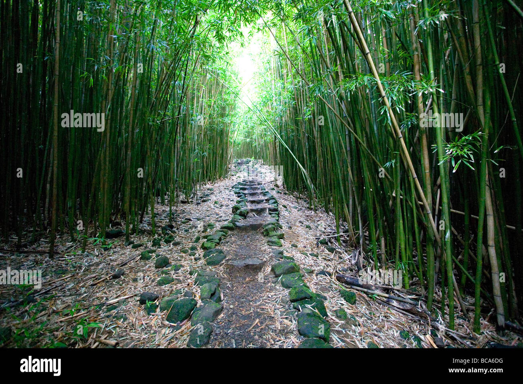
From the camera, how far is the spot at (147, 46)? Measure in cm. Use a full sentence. The spot at (147, 46) lies at roughly 308.6 centimetres from the camera.
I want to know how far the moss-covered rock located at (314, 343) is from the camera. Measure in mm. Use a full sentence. The z-distance from the camera to the moss-covered rock located at (314, 343) is 1766 millimetres.
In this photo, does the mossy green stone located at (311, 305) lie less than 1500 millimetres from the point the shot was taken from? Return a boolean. False
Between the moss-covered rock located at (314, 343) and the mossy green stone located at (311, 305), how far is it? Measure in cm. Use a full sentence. distance from the mossy green stone located at (311, 305) to the moss-covered rock located at (314, 343) is roughly 43.8 centimetres
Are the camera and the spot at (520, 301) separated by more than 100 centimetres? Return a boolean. True
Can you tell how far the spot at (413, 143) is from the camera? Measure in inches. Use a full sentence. Along the camera's viewing axis, the spot at (413, 143) is 93.1 inches out.
